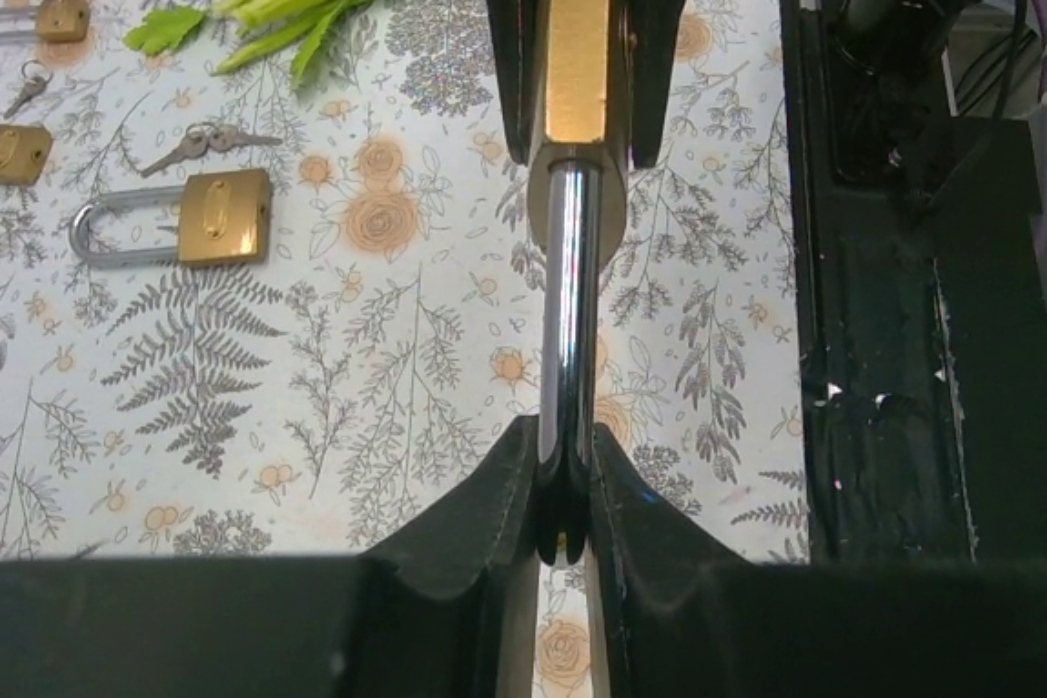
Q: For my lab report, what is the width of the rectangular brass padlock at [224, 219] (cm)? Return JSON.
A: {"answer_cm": 4.8}
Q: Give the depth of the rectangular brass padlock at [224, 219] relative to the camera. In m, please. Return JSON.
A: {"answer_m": 0.398}
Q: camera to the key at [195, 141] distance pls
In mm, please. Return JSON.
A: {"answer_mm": 431}
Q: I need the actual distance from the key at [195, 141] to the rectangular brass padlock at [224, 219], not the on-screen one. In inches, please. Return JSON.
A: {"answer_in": 2.8}
